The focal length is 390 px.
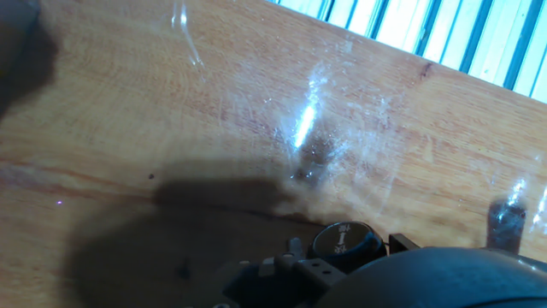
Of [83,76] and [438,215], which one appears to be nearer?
[83,76]

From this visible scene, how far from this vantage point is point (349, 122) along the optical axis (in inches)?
13.45

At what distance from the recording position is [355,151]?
1.125ft

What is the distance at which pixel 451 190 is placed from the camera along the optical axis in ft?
1.147

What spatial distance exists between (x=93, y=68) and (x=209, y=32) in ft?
0.334

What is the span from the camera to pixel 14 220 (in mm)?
325

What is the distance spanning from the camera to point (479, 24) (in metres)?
0.350

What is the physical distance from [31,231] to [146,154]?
11.5 cm

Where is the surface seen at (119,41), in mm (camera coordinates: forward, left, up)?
(327, 134, 96)

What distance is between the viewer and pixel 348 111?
1.120ft

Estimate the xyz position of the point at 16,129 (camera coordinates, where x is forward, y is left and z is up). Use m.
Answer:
(0.323, 0.219, 0.022)

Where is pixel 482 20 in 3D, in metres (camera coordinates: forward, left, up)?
(0.350, -0.184, 0.122)

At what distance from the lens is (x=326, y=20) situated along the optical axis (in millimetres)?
340

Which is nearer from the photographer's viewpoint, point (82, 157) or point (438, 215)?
point (82, 157)

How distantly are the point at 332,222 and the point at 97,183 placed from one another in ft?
0.672

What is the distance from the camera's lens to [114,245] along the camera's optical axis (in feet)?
1.086

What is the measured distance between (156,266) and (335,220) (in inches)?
6.31

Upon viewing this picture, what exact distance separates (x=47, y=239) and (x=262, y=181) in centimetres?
18.8

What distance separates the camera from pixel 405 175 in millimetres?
346

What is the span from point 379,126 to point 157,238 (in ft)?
0.711
